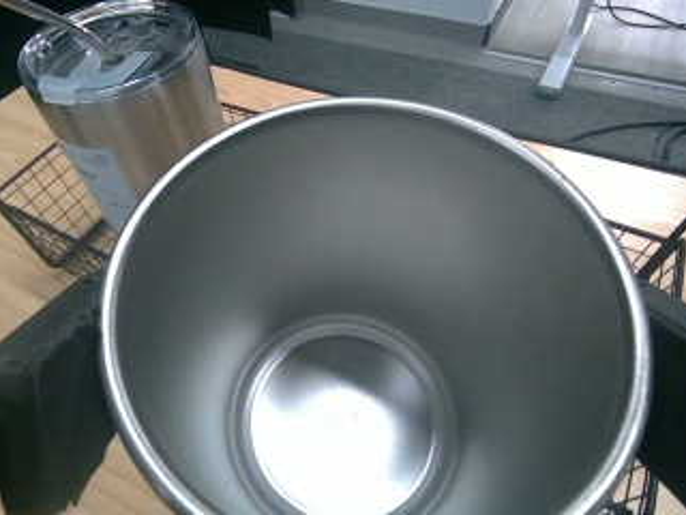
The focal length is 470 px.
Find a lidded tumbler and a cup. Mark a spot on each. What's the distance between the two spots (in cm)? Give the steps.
Lidded tumbler: at (127, 97), depth ≈ 20.7 cm
Cup: at (365, 322), depth ≈ 11.6 cm
Offset in the image plane ≈ 13.0 cm
Depth offset = 20.7 - 11.6 = 9.1 cm
Straight-line distance = sqrt(offset in the image plane^2 + depth offset^2) = sqrt(13.0^2 + 9.1^2) = 15.9 cm
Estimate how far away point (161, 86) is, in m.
0.214
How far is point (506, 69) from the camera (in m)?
1.570
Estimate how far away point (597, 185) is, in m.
0.365
